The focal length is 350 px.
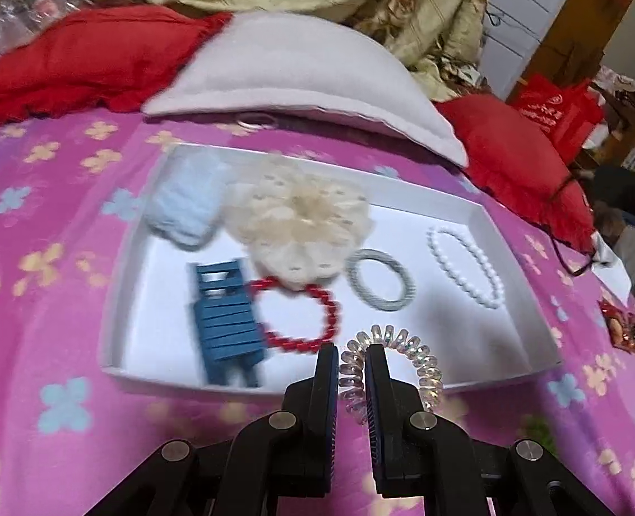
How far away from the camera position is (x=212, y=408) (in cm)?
17.5

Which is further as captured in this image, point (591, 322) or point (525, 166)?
point (525, 166)

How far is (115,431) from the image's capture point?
0.482ft

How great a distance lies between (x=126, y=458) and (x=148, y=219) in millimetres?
156

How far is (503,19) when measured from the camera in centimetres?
88.0

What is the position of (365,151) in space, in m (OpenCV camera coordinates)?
(0.060, -0.138, 0.428)

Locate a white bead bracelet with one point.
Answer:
[466,266]

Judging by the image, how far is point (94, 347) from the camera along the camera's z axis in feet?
0.567

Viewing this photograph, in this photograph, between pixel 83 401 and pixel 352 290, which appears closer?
pixel 83 401

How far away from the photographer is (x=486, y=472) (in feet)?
0.193

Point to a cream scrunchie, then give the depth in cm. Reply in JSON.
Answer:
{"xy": [297, 215], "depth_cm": 25.6}

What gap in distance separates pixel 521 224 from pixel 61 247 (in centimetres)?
55.0

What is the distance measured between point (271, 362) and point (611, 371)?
1.337 ft

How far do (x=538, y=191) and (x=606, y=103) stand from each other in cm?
91.2

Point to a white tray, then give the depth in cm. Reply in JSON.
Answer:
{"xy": [510, 266], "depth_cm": 31.2}

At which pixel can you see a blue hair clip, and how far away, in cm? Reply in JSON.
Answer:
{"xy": [227, 322], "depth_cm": 16.2}

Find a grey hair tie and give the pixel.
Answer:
(379, 280)

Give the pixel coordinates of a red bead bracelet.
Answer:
[297, 316]

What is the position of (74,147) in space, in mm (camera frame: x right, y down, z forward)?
(-253, -115, 279)

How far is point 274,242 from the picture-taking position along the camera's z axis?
230 millimetres

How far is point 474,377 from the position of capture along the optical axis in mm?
240

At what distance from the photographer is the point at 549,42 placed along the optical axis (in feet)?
3.032

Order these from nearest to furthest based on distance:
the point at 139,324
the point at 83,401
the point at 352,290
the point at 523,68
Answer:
the point at 83,401
the point at 139,324
the point at 352,290
the point at 523,68
